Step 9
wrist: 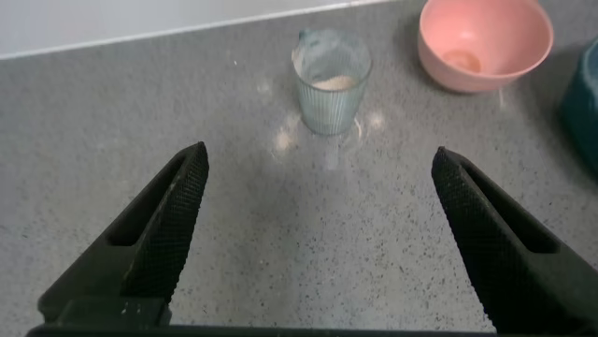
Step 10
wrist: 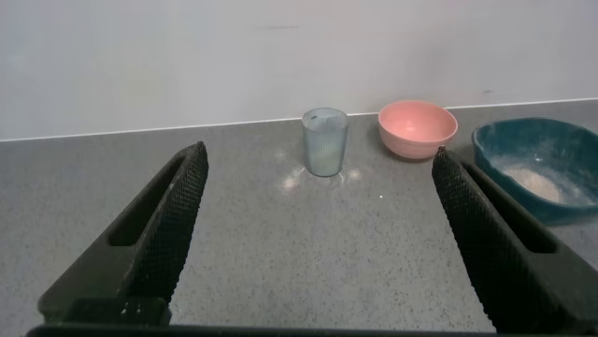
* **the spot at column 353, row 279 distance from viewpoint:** 42.3 centimetres
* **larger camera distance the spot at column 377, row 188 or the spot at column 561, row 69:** the spot at column 561, row 69
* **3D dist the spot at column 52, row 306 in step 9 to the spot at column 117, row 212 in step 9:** 36.2 centimetres
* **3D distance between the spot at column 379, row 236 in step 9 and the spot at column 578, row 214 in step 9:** 22.4 centimetres
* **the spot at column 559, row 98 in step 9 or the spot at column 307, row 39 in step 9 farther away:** the spot at column 559, row 98 in step 9
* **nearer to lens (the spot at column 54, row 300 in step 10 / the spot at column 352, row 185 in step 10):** the spot at column 54, row 300 in step 10
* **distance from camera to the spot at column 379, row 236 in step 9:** 34.4 centimetres
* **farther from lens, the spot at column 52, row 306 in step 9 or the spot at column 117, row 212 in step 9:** the spot at column 117, row 212 in step 9
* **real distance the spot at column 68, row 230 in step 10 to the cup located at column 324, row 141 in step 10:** 46.7 centimetres
